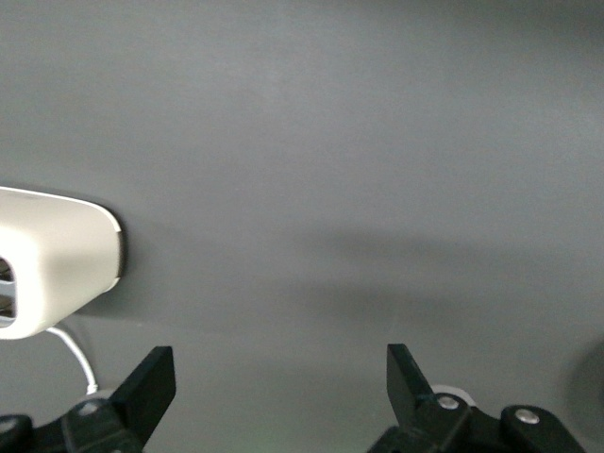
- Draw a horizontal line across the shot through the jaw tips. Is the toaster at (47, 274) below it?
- No.
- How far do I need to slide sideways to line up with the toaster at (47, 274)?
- Left: 26.0cm.
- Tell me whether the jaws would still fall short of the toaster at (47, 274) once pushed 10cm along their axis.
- Yes.
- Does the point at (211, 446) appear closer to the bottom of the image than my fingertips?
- Yes.
